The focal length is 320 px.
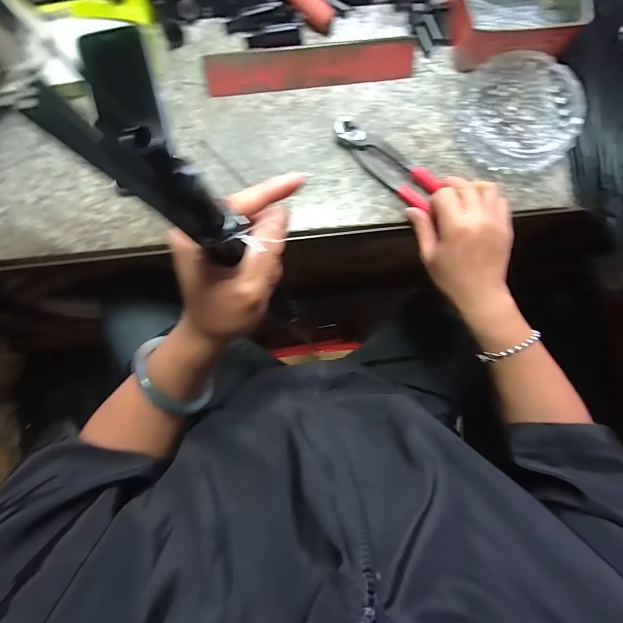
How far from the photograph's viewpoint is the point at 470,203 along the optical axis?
1.001 ft

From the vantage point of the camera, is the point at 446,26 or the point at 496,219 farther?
the point at 446,26

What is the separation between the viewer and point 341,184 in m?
0.360

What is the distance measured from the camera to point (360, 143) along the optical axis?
1.150 ft

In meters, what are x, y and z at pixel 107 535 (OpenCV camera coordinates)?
(-0.119, 0.131, 0.189)

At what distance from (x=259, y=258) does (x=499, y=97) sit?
35.5cm

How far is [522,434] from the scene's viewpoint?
30.7cm

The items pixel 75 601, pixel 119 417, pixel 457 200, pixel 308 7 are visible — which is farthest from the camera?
pixel 308 7

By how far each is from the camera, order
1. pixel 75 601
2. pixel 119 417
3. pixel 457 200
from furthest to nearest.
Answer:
pixel 457 200 → pixel 119 417 → pixel 75 601

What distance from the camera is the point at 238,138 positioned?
36.4 cm

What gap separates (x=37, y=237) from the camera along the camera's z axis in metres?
0.350

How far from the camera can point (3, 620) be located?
154mm

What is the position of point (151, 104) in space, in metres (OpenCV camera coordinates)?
(-0.171, -0.220, 0.345)

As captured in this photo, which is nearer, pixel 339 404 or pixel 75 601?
pixel 75 601

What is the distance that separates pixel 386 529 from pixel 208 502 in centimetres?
11.8

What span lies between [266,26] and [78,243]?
0.319 m

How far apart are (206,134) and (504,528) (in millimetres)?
447

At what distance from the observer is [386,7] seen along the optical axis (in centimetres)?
37.8

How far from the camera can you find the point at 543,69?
1.155 ft

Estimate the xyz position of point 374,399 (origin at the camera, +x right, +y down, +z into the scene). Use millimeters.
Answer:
(71, 99, 364)

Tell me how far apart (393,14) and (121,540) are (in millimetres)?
553

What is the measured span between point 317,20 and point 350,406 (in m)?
0.430
